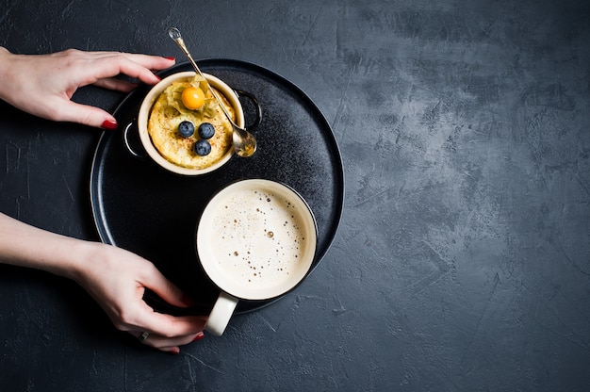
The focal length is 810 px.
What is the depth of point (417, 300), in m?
0.85
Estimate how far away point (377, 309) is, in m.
0.84
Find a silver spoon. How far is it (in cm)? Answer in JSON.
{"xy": [238, 132], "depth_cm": 76.2}
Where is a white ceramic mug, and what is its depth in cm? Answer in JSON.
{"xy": [254, 245], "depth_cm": 76.4}
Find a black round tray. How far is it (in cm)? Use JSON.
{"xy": [181, 201], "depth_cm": 79.1}
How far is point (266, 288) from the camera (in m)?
0.76
